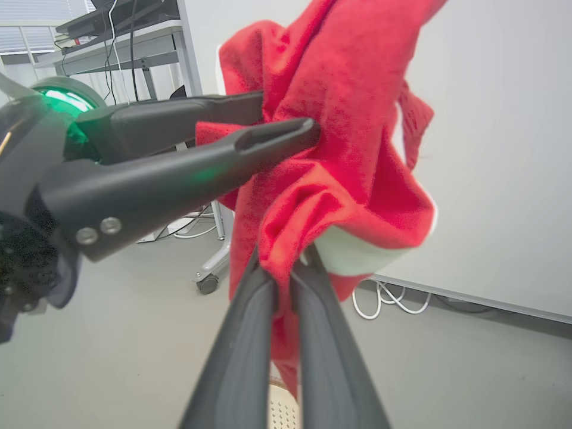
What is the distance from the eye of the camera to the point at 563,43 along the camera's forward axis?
1.382ft

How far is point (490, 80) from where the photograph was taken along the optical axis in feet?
1.603

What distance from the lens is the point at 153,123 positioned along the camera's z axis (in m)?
0.112

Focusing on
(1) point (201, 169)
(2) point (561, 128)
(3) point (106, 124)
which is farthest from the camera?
(2) point (561, 128)

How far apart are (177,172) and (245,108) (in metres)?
0.049

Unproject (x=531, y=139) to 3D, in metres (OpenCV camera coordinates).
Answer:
(0.430, -0.132, 0.495)

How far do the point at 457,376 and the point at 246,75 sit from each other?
0.714 metres

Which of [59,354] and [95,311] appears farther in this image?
[95,311]

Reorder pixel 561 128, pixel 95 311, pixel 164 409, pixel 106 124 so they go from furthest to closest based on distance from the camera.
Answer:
pixel 95 311
pixel 164 409
pixel 561 128
pixel 106 124

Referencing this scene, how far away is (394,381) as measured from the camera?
1.962 feet

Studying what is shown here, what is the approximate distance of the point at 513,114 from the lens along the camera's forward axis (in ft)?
1.617

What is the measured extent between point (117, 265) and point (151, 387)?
62.7 cm

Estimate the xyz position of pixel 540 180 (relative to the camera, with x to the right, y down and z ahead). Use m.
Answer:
(0.463, -0.061, 0.515)

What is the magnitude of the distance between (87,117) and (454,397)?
71.6 cm

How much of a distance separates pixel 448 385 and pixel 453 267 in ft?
0.809

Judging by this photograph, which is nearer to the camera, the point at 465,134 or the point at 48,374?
the point at 465,134

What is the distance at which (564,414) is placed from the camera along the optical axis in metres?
0.492

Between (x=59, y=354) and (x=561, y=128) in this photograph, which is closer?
(x=561, y=128)

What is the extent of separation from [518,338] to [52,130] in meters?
0.876

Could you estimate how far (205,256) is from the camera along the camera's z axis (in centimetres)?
110.5

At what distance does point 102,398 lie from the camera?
0.635m

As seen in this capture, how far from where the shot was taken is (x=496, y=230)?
0.588m

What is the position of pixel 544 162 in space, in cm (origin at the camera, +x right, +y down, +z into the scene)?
(45.9, -9.2, 50.0)
